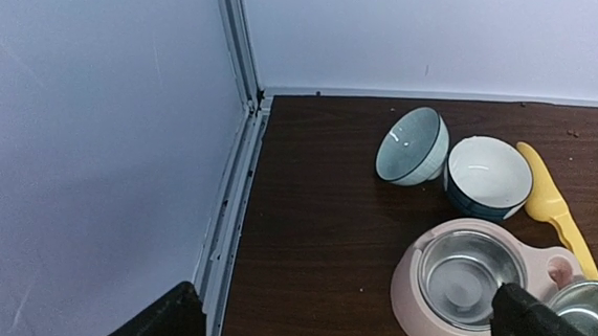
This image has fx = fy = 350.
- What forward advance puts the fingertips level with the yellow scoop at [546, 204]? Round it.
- Roughly 0.25 metres
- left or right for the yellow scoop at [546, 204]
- Right
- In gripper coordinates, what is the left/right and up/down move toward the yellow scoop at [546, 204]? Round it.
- Right by 0.25 metres, then down by 0.16 metres
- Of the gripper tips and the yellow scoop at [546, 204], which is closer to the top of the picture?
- The yellow scoop at [546, 204]
